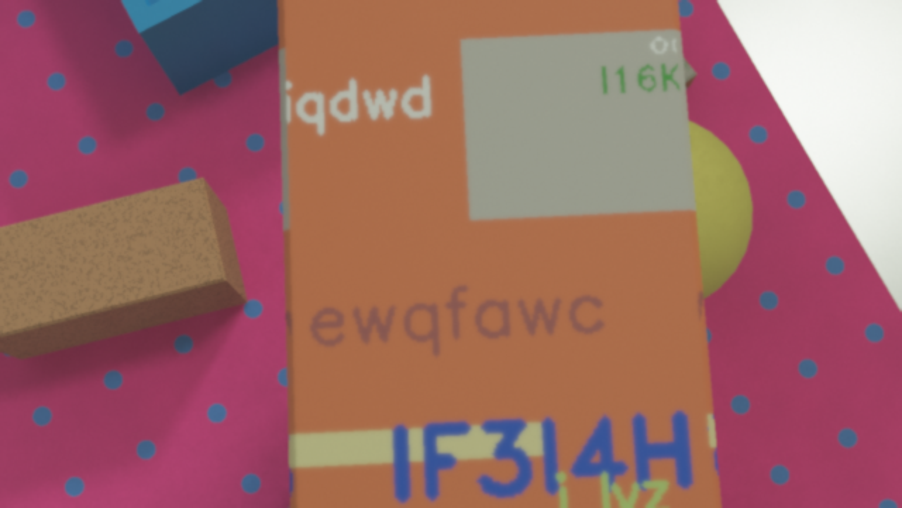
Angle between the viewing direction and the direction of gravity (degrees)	11°
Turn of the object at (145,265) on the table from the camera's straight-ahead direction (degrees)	76°
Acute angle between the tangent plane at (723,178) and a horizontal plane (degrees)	38°
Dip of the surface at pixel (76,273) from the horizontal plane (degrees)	0°
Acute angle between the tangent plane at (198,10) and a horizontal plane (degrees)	89°
